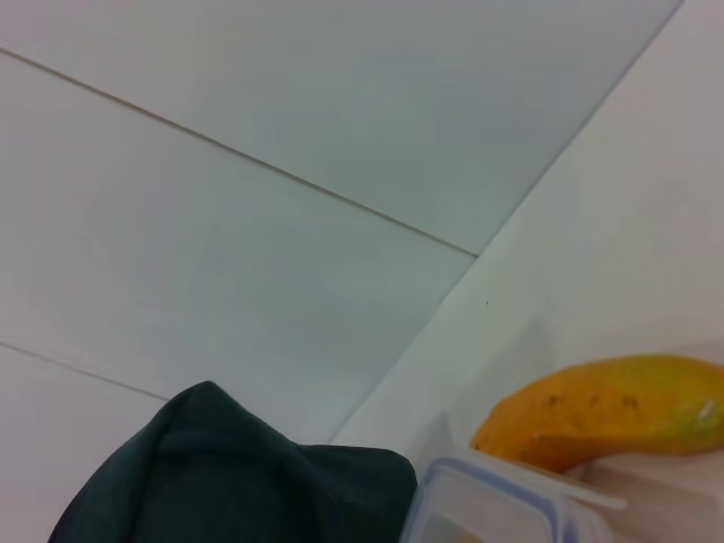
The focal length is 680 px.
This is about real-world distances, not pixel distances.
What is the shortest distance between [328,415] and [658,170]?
50.8cm

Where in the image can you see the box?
[488,509]

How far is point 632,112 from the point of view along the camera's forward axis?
0.416 metres

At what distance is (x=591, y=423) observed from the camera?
0.865 feet

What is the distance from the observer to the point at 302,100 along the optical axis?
0.490 meters

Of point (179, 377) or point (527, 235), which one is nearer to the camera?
point (527, 235)

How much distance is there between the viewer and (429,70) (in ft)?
1.514

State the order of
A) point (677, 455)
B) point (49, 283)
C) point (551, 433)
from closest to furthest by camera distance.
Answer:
point (677, 455), point (551, 433), point (49, 283)

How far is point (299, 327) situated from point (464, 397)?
9.48 inches

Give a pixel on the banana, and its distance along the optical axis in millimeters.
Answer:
(600, 407), 261 millimeters

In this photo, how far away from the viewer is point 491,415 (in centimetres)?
33.0

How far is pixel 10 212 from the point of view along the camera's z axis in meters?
0.608

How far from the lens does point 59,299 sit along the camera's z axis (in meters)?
0.686

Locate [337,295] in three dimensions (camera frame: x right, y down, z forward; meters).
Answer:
(-0.030, 0.020, 0.631)

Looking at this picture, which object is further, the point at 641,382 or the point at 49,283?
the point at 49,283

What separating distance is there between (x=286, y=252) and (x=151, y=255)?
0.128 meters

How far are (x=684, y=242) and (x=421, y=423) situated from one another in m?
0.283

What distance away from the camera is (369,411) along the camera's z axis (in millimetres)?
710

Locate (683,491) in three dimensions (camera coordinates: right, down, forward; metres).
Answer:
(0.112, 0.077, 0.246)
